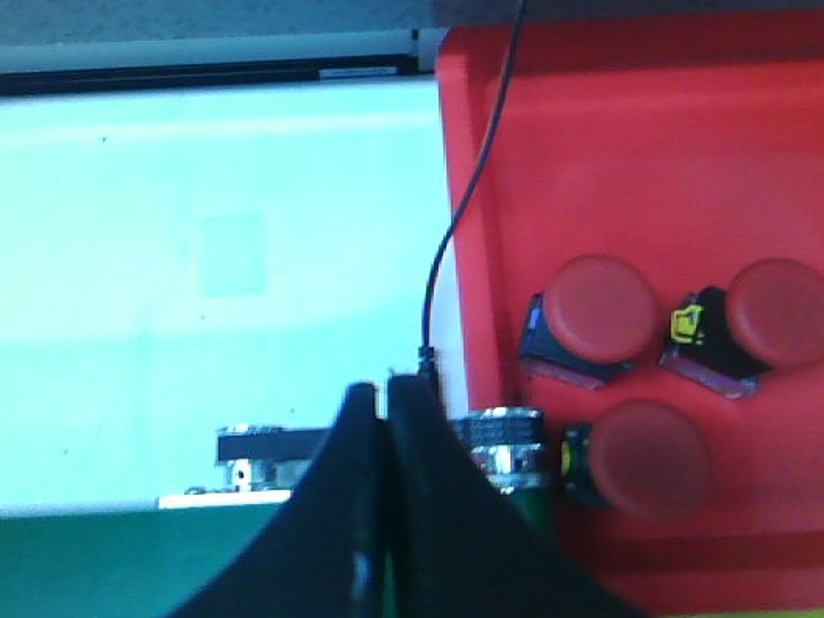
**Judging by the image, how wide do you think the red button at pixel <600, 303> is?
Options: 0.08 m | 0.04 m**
0.04 m

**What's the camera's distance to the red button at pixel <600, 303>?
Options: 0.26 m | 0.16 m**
0.26 m

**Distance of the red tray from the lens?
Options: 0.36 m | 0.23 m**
0.36 m

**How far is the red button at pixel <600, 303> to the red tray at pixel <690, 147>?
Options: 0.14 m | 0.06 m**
0.14 m

